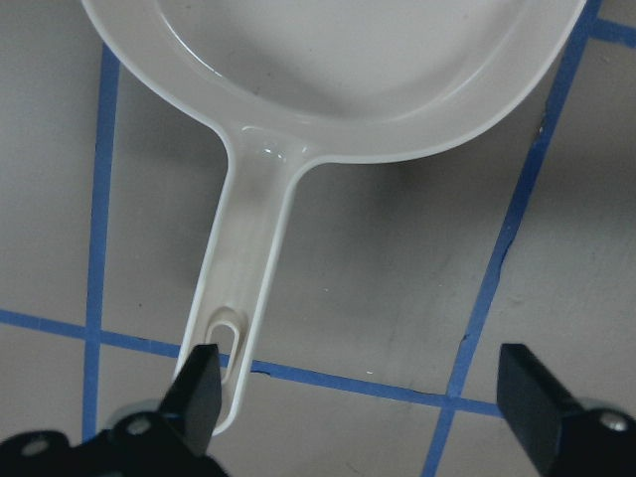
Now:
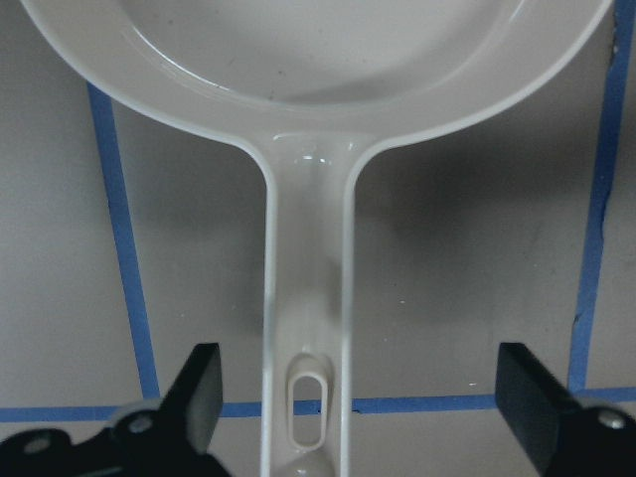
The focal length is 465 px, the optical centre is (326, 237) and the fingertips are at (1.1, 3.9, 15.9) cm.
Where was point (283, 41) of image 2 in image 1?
[278, 49]
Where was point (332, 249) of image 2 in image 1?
[267, 231]
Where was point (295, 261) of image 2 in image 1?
[239, 233]
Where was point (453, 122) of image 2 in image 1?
[390, 155]
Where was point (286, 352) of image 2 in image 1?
[213, 302]
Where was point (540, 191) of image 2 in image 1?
[457, 226]
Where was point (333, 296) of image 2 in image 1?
[260, 269]
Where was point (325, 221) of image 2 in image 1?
[268, 206]
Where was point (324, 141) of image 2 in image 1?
[284, 141]
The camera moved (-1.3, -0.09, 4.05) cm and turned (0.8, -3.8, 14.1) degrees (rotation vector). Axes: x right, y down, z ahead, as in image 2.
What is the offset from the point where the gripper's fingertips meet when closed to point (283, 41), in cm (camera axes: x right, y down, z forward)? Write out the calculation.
Same point in image 1: (278, 49)
Lens distortion: small
Without the rotation = (278, 49) rotated by (-0.8, 3.8, -14.1) degrees = (266, 71)
Disparity in y = 71 − 41 = 30 px
Pixels from centre = 71 − 237 = -166 px
Depth = (focal length × move down − pixels from centre × move ahead) ÷ disparity = (465 × (-0.09) − (-166) × 4.05) ÷ 30 = (-41.85 − (-672.3)) ÷ 30 = 630.45 ÷ 30 = 21.0 cm
Right of the camera = (x − centre x) × depth ÷ focal length = (283 − 326) × 21.0 ÷ 465 = -1.9 cm
Down from the camera = (y − centre y) × depth ÷ focal length = (41 − 237) × 21.0 ÷ 465 = -8.9 cm
Offset = (right, down, depth) − fingertips = (-1.9, -8.9, 21.0) − (1.1, 3.9, 15.9) = (-3.0, -12.8, 5.1) cm
Is that point where the fingertips would close? no
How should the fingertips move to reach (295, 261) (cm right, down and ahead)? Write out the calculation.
Same point in image 1: (239, 233)
Lens distortion: small
Without the rotation = (239, 233) rotated by (-0.8, 3.8, -14.1) degrees = (273, 257)
Disparity in x = 273 − 295 = -22 px
Pixels from centre = 273 − 326 = -53 px
Depth = (focal length × move right − pixels from centre × move ahead) ÷ disparity = (465 × (-1.3) − (-53) × 4.05) ÷ (-22) = (-604.5 − (-214.65)) ÷ (-22) = -389.85 ÷ (-22) = 17.7 cm
Right of the camera = (x − centre x) × depth ÷ focal length = (295 − 326) × 17.7 ÷ 465 = -1.2 cm
Down from the camera = (y − centre y) × depth ÷ focal length = (261 − 237) × 17.7 ÷ 465 = 0.9 cm
Offset = (right, down, depth) − fingertips = (-1.2, 0.9, 17.7) − (1.1, 3.9, 15.9) = (-2.3, -3.0, 1.8) cm
Is that point where the fingertips would close? no
